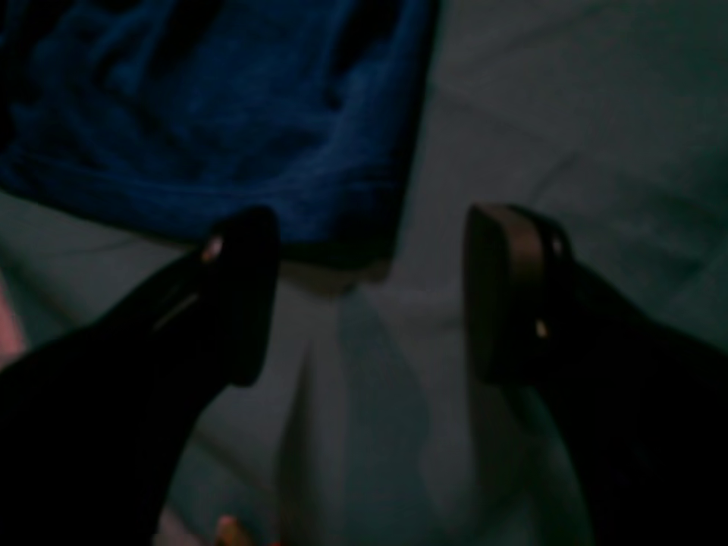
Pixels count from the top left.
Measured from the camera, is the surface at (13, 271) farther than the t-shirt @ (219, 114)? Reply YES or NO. YES
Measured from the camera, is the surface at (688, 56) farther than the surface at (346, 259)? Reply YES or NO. NO
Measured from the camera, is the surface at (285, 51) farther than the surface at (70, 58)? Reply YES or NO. NO
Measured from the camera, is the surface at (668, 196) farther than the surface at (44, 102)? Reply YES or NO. NO
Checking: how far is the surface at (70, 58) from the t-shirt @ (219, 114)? 82 mm
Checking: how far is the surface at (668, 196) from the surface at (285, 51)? 123 mm
